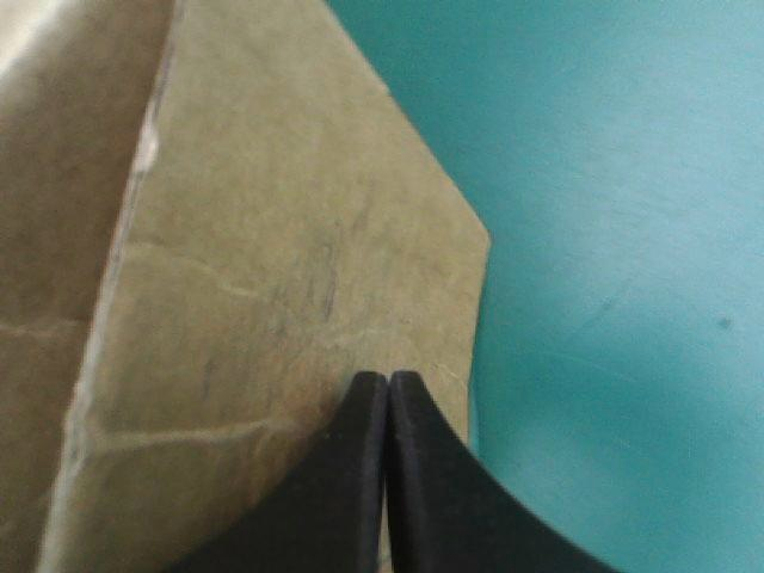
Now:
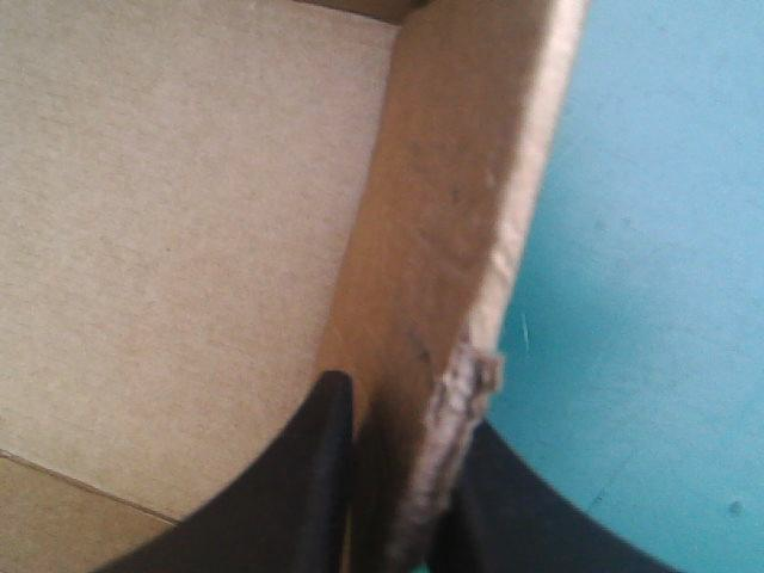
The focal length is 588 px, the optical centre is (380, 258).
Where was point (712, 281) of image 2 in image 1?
[715, 138]
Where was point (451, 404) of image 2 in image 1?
moved
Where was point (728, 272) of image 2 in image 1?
[730, 132]
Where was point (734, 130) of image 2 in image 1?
[747, 23]
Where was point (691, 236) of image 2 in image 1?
[703, 102]
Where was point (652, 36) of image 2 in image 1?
out of view
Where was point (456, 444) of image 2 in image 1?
moved
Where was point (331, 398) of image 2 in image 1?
on the gripper
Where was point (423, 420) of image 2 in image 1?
moved
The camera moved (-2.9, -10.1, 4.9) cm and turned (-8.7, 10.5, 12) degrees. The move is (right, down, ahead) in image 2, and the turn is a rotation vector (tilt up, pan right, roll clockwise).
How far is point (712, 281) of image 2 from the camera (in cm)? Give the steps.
Match in image 1: (715, 138)
Lens distortion: small
With the camera's turn undone = (715, 138) rotated by (8.7, -10.5, -12) degrees = (558, 0)
Parallax in y = 0 - 281 = -281 px
Pixels from centre = 0 - 258 = -258 px
Depth = (focal length * move down - pixels from centre * move ahead) / parallax = (588 * (-10.1) - (-258) * 4.9) / (-281) = (-5938.8 - (-1264.2)) / (-281) = -4674.6 / (-281) = 16.6 cm
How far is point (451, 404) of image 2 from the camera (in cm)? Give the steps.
Match in image 1: it moved, so can't triangulate
Estimated depth: about 8.4 cm
